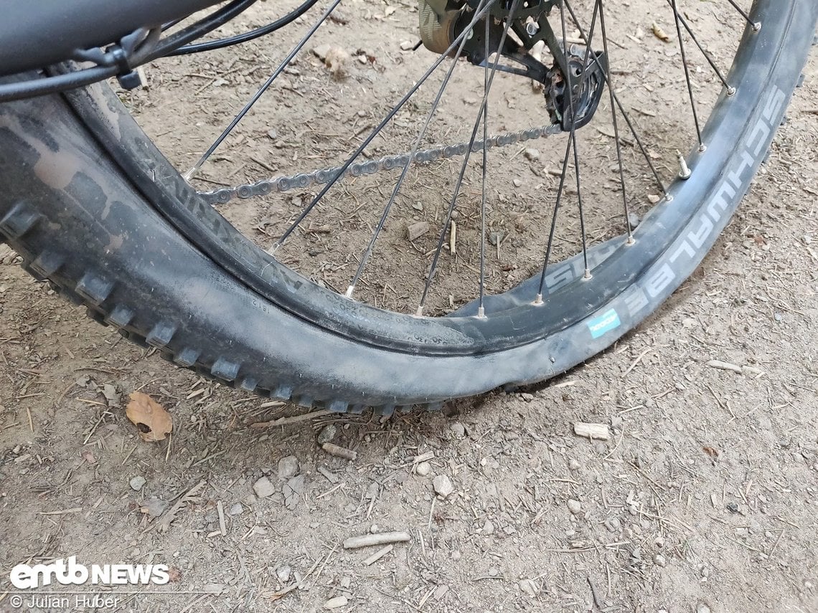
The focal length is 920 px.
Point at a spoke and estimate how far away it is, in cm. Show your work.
Pixel: (484, 163)
Edge pixels: (482, 315), (486, 18)
Size in pixels = √((486 - 482)² + (315 - 18)²) = 297 px
True size ≈ 27.9 cm
Distance from the camera = focal length · true size / size in pixels = 920 · 27.9 / 297 = 86.4 cm
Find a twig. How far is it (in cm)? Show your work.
Pixel: (291, 419)
Edge pixels: (250, 426), (331, 412)
Size in pixels = √((331 - 250)² + (426 - 412)²) = 82 px
True size ≈ 7.7 cm
Distance from the camera = focal length · true size / size in pixels = 920 · 7.7 / 82 = 86.4 cm
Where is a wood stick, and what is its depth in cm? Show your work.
Pixel: (375, 539)
Edge pixels: (344, 543), (408, 535)
Size in pixels = √((408 - 344)² + (543 - 535)²) = 64 px
True size ≈ 5.6 cm
Distance from the camera = focal length · true size / size in pixels = 920 · 5.6 / 64 = 80.5 cm
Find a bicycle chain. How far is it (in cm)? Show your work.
Pixel: (368, 165)
Edge pixels: (204, 198), (560, 129)
Size in pixels = √((560 - 204)² + (198 - 129)²) = 363 px
True size ≈ 34.0 cm
Distance from the camera = focal length · true size / size in pixels = 920 · 34.0 / 363 = 86.2 cm
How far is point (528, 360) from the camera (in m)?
0.869
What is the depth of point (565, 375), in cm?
92.5
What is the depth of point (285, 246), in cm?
99.7
